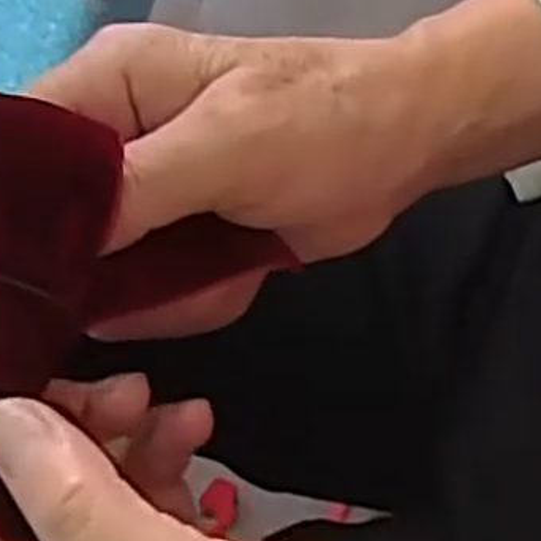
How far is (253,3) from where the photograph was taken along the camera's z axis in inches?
50.17

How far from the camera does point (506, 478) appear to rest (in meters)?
0.411

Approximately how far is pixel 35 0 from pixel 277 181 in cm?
17.4

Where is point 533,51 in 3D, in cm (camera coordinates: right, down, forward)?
(7.3, -6.1, 32.4)

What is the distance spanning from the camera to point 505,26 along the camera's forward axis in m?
0.322

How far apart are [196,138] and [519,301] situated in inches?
8.65

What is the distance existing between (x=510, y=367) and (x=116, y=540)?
0.821ft

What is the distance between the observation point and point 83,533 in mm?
237

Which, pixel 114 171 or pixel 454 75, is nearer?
pixel 114 171

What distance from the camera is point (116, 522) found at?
23.8cm

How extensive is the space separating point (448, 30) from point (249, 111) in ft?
0.245

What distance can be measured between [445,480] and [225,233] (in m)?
0.172

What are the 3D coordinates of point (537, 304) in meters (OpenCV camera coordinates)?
(0.101, 0.013, 0.444)

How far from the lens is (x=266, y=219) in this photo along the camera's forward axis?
0.288 metres

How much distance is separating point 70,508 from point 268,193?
9.0 cm

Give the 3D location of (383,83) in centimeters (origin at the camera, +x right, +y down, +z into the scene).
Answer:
(2.9, -4.8, 29.6)

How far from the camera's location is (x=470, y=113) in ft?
1.041

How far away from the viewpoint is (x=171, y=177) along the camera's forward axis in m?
0.271

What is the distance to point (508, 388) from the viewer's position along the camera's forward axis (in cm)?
45.1
